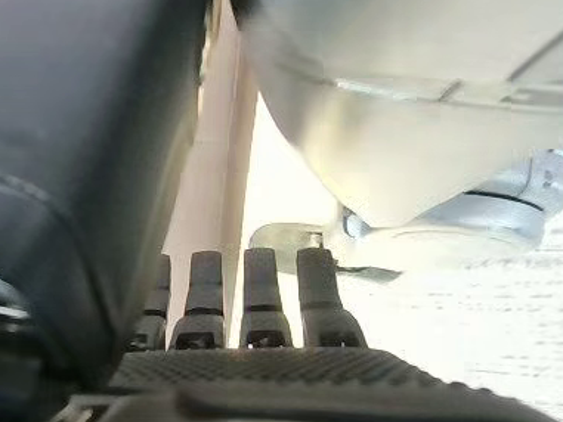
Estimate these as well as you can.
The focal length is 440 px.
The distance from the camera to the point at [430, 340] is 536 mm.
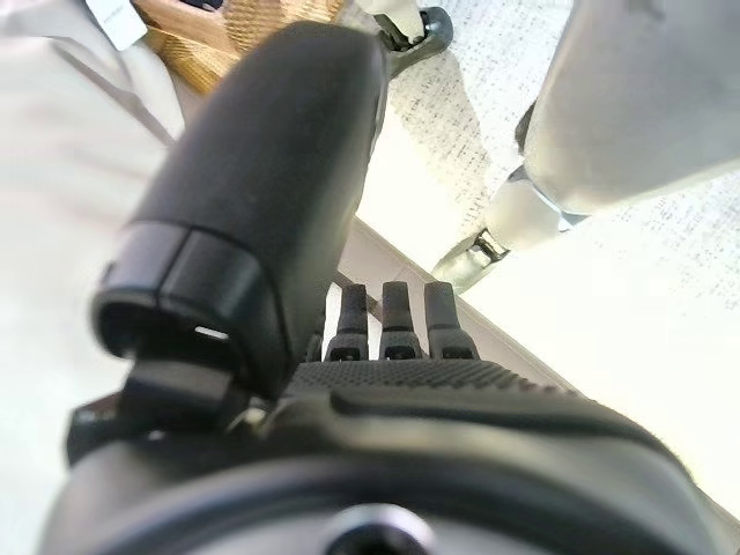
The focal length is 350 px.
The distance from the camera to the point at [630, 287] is 513 mm.
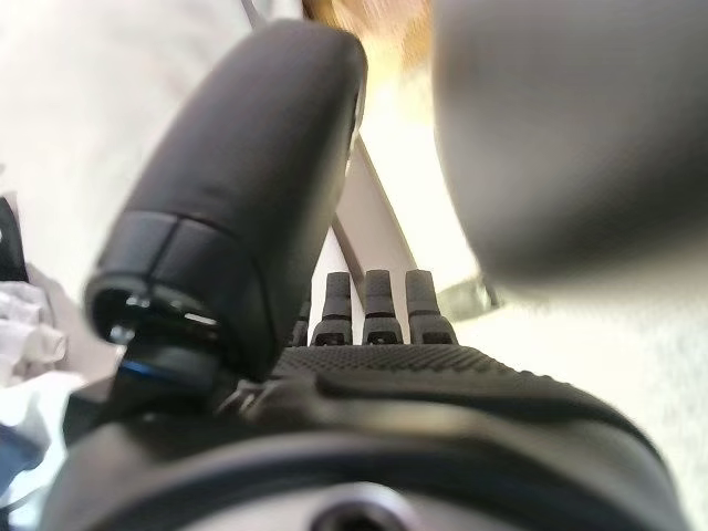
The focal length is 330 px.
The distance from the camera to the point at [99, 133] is 375 mm.
